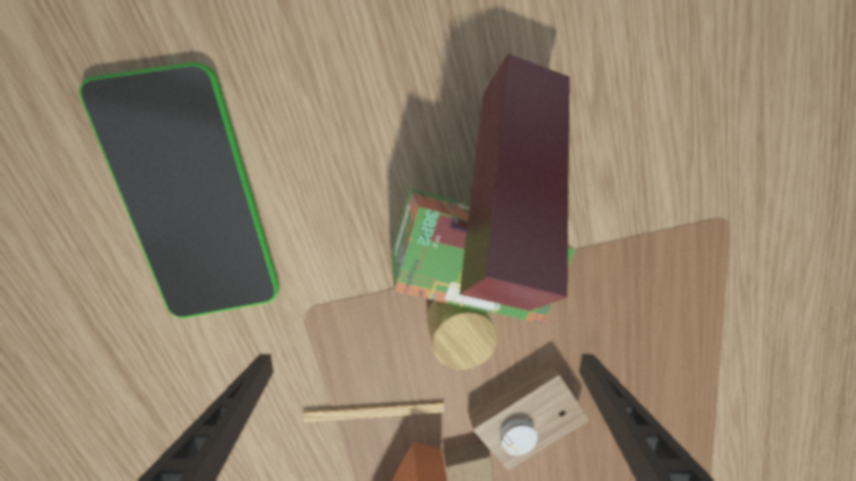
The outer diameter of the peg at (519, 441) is 1.1in.
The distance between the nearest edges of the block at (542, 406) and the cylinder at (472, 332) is 2.3in.
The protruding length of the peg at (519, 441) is 0.3in.
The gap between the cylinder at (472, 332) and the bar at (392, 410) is 2.2in.
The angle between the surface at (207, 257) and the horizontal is 0°.
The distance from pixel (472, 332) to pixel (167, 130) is 9.0in.
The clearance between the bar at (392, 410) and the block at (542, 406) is 0.8in.
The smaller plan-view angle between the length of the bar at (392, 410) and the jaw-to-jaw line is 1°.
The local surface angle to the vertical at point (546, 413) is 90°.
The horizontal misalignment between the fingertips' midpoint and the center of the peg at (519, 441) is 7.7in.
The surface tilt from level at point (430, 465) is 90°.
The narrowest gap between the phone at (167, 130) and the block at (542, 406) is 7.3in.
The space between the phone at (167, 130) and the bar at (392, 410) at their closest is 3.9in.
